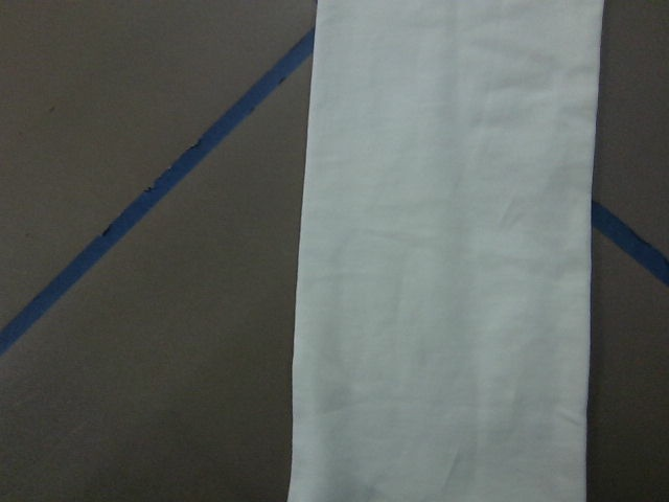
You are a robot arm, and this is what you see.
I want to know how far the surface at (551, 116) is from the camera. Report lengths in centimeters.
22.2 cm
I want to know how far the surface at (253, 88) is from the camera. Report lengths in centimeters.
25.0 cm
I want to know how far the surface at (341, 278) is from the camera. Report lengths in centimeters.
22.0 cm
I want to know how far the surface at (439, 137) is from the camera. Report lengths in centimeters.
22.5 cm
